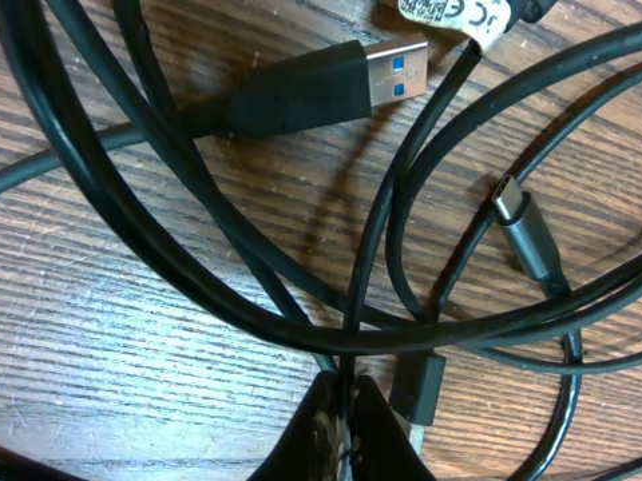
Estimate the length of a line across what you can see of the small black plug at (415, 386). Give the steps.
Actual size: about 1.3 cm
Edges: (392, 381), (439, 391)
Apparent size = sqrt((439 - 392)^2 + (391 - 381)^2) = 48 px
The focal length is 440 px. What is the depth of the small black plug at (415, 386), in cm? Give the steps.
Depth = focal length * actual size / apparent size = 440 * 1.3 / 48 = 11.9 cm
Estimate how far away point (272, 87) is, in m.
0.09
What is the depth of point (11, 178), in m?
0.09
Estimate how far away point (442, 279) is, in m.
0.12
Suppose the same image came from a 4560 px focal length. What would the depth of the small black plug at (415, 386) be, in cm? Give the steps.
Depth = focal length * actual size / apparent size = 4560 * 1.3 / 48 = 123.5 cm
